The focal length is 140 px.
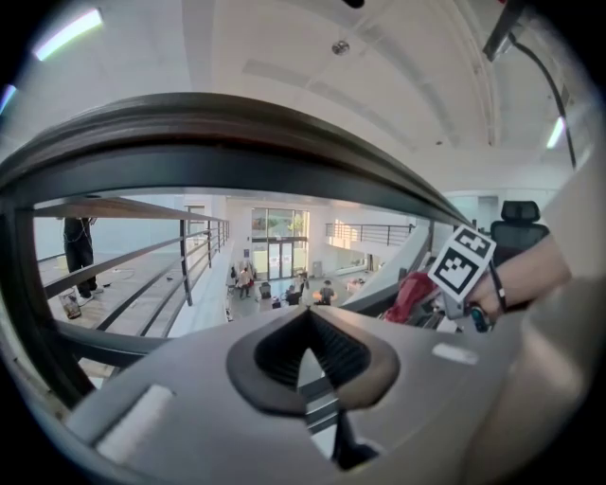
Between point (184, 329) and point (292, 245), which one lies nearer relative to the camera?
point (184, 329)

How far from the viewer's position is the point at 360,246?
622.7 centimetres

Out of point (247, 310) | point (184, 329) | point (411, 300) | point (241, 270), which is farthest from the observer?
point (241, 270)

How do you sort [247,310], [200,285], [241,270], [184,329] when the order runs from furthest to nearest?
[241,270], [247,310], [200,285], [184,329]

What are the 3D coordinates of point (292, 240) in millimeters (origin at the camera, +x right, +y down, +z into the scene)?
(-659, 373, 8126)

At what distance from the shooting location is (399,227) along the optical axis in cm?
480.1

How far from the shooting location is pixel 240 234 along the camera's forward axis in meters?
6.584

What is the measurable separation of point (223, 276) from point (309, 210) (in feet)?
22.424

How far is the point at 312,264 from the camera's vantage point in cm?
855.9

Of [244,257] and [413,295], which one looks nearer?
[413,295]

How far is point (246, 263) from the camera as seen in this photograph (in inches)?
259.57

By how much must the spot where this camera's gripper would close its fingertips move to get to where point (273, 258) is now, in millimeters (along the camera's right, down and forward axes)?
(-1684, 1301, 7534)

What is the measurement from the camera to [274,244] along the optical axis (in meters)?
7.634

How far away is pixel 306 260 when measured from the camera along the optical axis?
8.489 meters

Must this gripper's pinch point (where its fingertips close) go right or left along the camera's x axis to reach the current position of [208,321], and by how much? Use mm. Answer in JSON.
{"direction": "left", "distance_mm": 748}

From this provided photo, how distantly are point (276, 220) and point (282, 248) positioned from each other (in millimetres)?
1637

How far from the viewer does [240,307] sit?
4878 millimetres

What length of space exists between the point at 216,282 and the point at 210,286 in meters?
0.156

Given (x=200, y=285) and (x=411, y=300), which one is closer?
(x=411, y=300)

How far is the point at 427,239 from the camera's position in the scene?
3643 mm

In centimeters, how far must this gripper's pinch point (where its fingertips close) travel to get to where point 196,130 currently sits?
21.2

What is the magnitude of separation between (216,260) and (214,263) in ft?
1.058

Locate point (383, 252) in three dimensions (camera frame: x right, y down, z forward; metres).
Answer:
(3.167, 0.751, 5.179)

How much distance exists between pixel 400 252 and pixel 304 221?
6.138m

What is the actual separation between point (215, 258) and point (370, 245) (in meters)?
5.636

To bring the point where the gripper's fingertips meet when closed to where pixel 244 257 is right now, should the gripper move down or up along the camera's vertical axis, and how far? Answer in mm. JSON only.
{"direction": "down", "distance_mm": 1121}

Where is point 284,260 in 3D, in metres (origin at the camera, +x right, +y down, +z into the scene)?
(-1.087, 1.513, 7.967)
